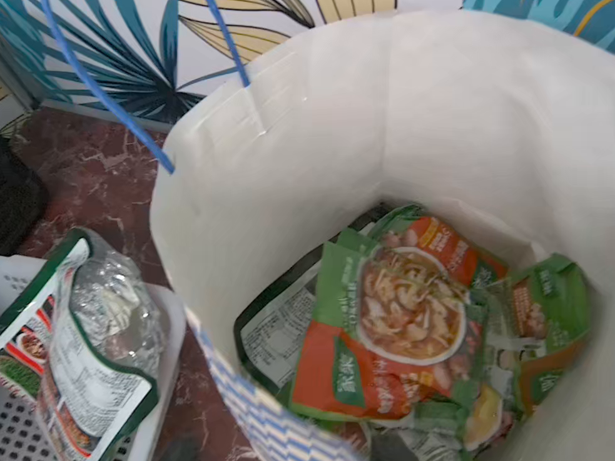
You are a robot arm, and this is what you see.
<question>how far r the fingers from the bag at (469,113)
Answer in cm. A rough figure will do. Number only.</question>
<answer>29</answer>
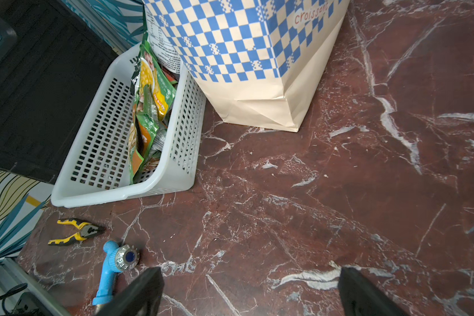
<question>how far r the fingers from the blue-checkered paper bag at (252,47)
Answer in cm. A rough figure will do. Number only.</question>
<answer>20</answer>
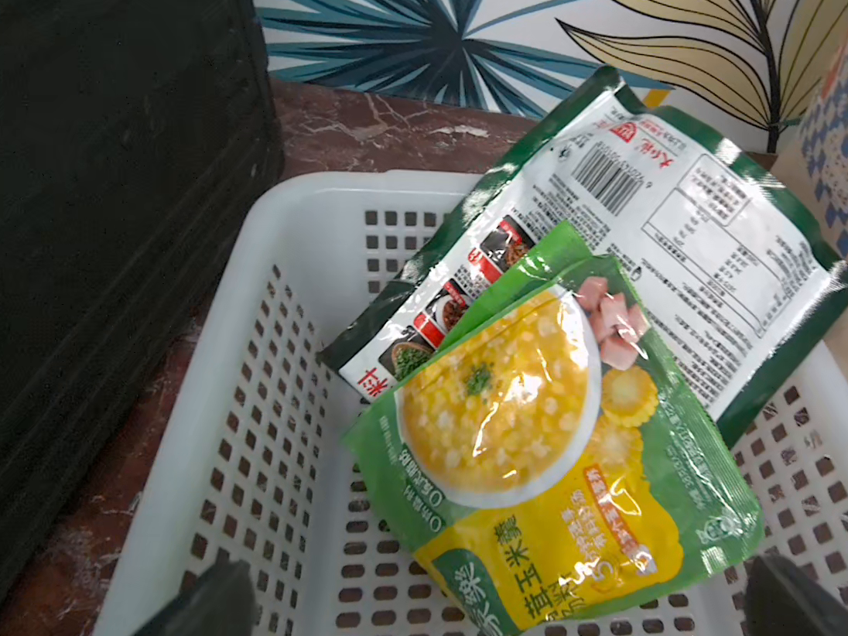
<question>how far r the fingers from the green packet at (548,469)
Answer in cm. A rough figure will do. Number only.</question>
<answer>13</answer>
